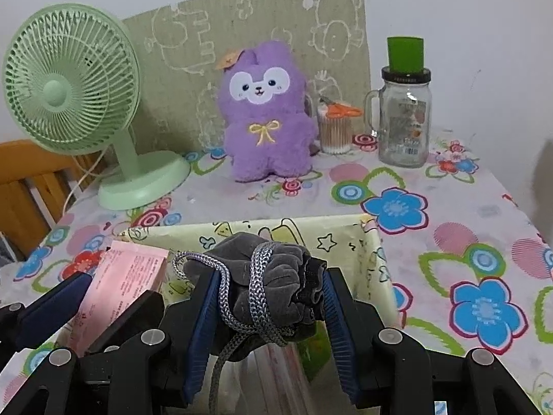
Input: Is a small cleared corner of the counter enough for the green lid if it's enough for the purple plush?
1) yes
2) no
Output: 1) yes
Input: If I crop a thin strip at a time from the right side, which of the pink packet near [129, 270] or the green lid stays in the picture longer?
1) the green lid
2) the pink packet
Output: 2) the pink packet
Input: Which word should go in the gap of 'in real life, the green lid is ___ than the purple plush', bigger or smaller?
1) bigger
2) smaller
Output: 2) smaller
Input: If you rotated this photo by 180 degrees, would the purple plush be the lower of the two, compared with the pink packet near [129, 270]?
1) no
2) yes
Output: 2) yes
Input: Which appears later when sweeping across the photo from left to right, the green lid or the pink packet near [129, 270]?
1) the green lid
2) the pink packet
Output: 1) the green lid
Input: Would the pink packet near [129, 270] need a longer hook than the purple plush to pull it in to the camera?
1) no
2) yes
Output: 1) no
